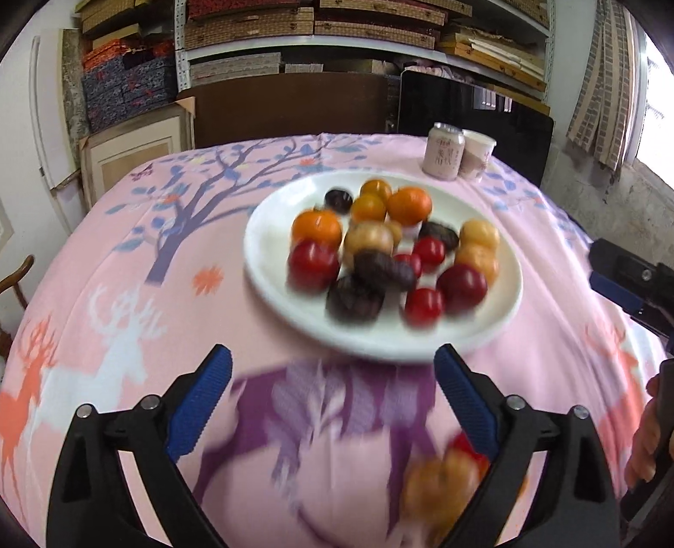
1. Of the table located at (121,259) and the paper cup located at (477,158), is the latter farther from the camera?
Yep.
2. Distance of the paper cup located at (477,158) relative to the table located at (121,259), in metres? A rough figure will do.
That's roughly 0.56 m.
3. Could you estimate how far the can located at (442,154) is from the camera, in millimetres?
That's 383 mm.
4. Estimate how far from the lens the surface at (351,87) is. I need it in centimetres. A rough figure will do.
The depth is 91 cm.
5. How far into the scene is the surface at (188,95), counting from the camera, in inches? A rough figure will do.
It's about 31 in away.
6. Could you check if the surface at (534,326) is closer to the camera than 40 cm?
Yep.
